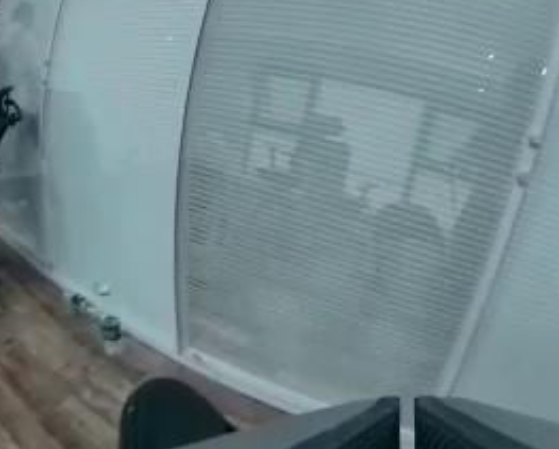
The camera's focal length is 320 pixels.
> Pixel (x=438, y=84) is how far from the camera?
774 millimetres
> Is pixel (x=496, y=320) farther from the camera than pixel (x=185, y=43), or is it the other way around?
pixel (x=185, y=43)
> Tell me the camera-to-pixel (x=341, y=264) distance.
1035 millimetres
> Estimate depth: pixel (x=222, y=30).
1091 millimetres
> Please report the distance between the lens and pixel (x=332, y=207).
1007 millimetres
